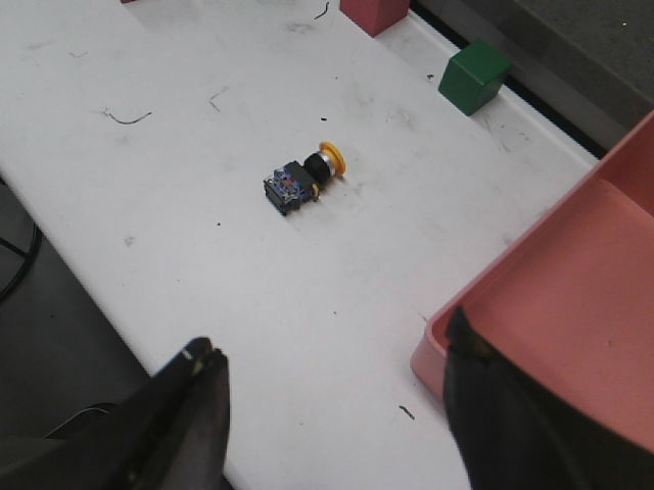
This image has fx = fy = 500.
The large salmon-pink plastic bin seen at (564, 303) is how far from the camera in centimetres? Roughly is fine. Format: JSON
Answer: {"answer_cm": 46}
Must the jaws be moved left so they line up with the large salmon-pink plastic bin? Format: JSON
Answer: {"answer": false}
